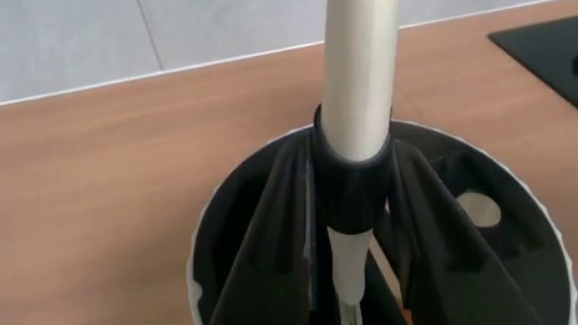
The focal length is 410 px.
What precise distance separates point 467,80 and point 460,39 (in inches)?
4.77

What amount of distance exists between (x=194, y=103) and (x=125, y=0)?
0.557ft

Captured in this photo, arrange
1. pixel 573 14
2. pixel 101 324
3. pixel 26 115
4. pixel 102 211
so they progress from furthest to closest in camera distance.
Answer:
pixel 573 14, pixel 26 115, pixel 102 211, pixel 101 324

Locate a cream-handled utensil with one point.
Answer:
[361,42]

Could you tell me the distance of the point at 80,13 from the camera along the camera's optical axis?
55.4 centimetres

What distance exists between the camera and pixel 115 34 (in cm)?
58.5

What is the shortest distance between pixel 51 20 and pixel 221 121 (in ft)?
0.877

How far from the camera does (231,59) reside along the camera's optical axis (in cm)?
62.4

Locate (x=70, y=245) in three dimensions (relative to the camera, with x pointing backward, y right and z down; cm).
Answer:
(-38.7, -20.2, 7.8)

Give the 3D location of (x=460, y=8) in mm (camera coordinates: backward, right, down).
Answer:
(-690, 301, -272)

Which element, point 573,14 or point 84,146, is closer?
point 84,146

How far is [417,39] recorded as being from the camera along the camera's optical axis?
643 mm

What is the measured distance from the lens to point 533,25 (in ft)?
2.158

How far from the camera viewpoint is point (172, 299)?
34.3 cm

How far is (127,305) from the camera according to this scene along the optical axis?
0.341 meters

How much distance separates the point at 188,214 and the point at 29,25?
0.360 m

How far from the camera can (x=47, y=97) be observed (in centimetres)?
56.1

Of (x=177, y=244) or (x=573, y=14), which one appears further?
(x=573, y=14)
